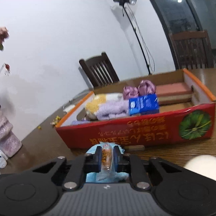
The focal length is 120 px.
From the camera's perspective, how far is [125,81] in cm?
38.8

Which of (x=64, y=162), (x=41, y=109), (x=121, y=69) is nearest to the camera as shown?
(x=64, y=162)

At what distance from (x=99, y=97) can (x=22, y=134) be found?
0.509m

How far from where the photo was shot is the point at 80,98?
2.419ft

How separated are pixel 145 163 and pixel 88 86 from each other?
38.48 inches

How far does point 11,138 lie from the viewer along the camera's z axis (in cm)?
42.2

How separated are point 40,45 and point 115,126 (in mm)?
810

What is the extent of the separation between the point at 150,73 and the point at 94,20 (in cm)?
107.2

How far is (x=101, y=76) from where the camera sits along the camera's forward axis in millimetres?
1048

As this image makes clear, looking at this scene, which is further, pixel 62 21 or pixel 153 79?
pixel 62 21

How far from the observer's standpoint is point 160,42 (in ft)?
5.072

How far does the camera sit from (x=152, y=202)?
40 millimetres

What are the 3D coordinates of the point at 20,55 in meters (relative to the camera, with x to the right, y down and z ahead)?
(-0.524, -0.333, 0.561)

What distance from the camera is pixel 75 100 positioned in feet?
2.496

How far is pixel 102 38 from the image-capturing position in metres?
1.244

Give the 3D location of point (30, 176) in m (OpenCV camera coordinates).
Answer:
(-0.045, 0.039, 0.053)

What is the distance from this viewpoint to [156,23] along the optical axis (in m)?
1.412

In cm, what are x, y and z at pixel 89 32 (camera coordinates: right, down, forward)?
(-18.5, -76.8, 107.3)

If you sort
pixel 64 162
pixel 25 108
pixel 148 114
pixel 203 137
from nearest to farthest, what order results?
pixel 64 162
pixel 203 137
pixel 148 114
pixel 25 108

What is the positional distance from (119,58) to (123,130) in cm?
146.9

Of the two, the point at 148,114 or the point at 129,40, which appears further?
the point at 129,40

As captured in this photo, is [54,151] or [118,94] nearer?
[54,151]

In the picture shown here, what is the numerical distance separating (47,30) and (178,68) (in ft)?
5.956
